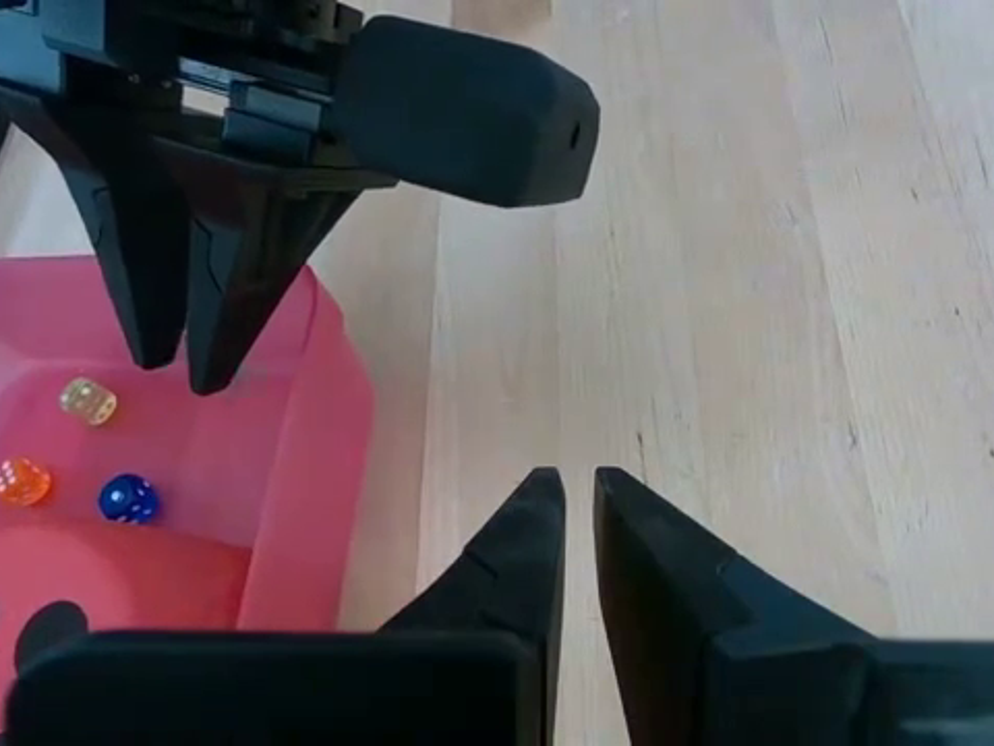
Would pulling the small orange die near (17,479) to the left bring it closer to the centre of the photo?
No
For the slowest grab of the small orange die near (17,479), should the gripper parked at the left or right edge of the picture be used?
Right
